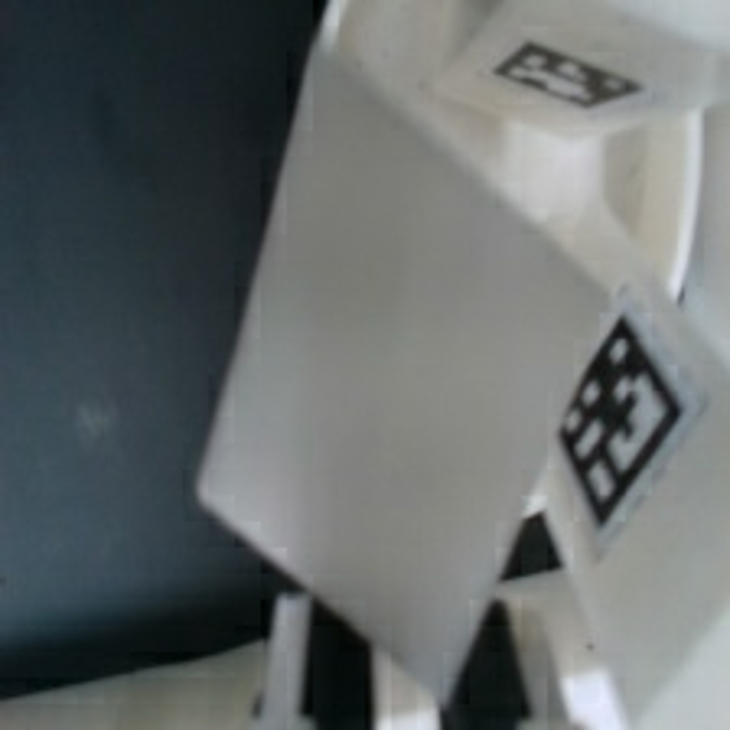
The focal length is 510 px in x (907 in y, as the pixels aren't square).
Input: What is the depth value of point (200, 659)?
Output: Looks like 19.8 cm.
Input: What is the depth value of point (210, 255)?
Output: Looks like 16.3 cm.
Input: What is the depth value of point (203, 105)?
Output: Looks like 15.2 cm.
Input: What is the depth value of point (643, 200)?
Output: Looks like 15.2 cm.
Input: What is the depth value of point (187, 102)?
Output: Looks like 15.2 cm.
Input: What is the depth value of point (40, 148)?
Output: Looks like 15.4 cm.
